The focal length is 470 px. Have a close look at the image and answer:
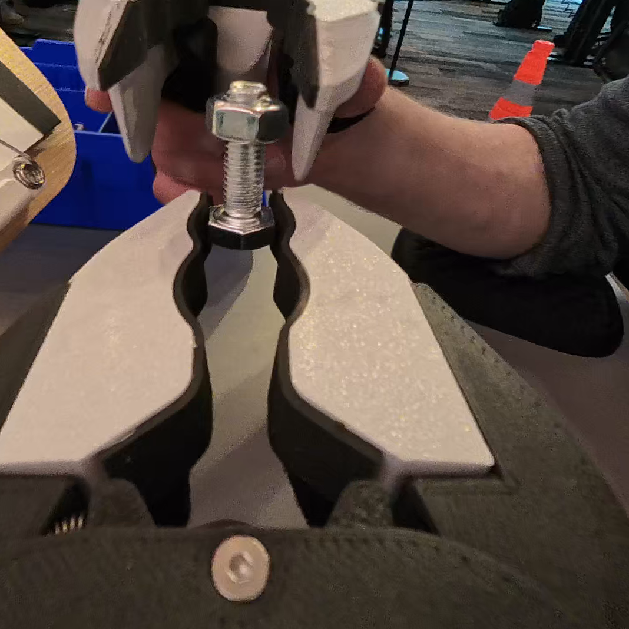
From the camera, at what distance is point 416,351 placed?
8.4cm

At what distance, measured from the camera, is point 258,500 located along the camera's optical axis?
280 mm

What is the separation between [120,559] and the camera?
0.052 metres

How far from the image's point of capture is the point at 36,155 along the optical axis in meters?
0.182

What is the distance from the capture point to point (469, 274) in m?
0.419

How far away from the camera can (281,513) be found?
279 mm

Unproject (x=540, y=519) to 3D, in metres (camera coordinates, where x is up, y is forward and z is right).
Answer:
(-0.023, 0.066, 0.026)

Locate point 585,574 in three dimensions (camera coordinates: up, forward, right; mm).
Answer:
(-27, 63, 28)

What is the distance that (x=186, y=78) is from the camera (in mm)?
170

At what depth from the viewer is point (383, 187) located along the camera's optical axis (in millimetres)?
322

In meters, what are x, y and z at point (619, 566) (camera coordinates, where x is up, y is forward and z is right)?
(-0.026, 0.064, 0.033)

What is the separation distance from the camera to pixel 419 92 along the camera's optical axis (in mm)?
2871
